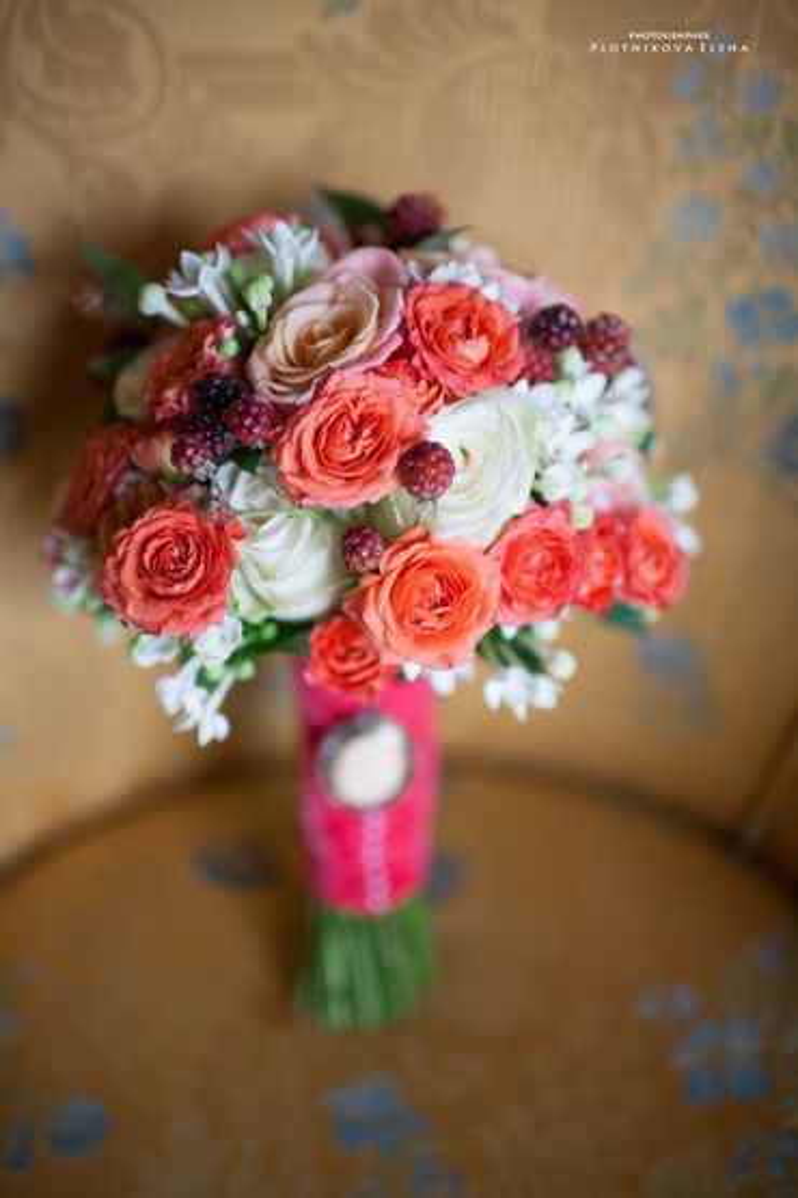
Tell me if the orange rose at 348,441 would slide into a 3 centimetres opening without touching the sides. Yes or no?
No
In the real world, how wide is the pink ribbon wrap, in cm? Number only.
5.5
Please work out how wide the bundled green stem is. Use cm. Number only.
5.8
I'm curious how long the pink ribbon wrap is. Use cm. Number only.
9.3
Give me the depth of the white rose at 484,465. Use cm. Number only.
46.5
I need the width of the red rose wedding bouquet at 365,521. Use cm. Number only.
21.1
